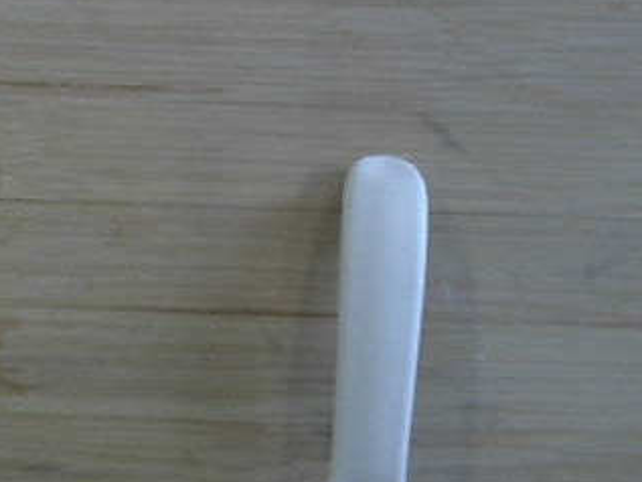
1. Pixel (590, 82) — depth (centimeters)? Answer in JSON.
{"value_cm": 21.1}
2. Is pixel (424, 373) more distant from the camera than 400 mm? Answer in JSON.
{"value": false}
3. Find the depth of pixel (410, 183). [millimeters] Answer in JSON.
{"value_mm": 198}
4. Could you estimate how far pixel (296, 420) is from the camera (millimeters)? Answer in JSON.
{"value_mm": 203}
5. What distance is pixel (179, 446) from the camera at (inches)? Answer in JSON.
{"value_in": 7.9}
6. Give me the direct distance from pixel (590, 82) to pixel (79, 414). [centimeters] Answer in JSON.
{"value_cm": 13.2}
